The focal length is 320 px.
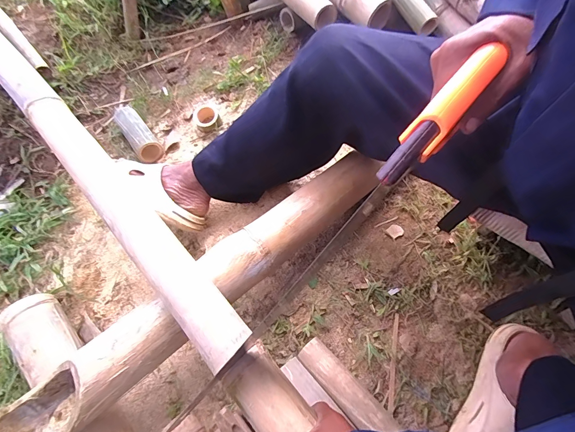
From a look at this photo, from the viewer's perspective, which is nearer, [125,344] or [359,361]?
[125,344]

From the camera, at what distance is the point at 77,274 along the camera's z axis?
0.682 metres

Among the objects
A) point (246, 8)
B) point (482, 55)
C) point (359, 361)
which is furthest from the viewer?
point (246, 8)

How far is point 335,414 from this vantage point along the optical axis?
355 millimetres

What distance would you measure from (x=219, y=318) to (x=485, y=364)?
0.429m

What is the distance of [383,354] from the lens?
558 millimetres

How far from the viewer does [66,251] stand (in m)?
0.720

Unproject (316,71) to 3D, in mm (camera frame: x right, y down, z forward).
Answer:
(44, -218, 487)

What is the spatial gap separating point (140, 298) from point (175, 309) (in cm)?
27.4

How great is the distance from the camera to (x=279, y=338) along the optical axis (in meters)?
0.575

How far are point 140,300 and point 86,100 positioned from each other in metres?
0.647

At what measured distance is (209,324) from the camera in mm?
406

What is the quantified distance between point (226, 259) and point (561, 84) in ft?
1.422

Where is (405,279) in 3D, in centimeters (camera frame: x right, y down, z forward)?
(21.9, 11.8, 60.1)

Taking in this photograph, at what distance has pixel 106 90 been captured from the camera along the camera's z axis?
0.948 meters

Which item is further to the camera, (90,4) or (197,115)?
(90,4)

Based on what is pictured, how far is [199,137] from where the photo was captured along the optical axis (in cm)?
81.8

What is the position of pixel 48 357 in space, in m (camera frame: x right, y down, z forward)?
(-0.383, 0.226, 0.516)

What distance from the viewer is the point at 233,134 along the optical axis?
58.8cm

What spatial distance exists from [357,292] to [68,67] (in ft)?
3.368

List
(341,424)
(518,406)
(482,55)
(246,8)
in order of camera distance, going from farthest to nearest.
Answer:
(246,8) > (518,406) > (341,424) > (482,55)

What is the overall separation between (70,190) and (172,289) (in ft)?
1.834

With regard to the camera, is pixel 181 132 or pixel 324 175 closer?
pixel 324 175
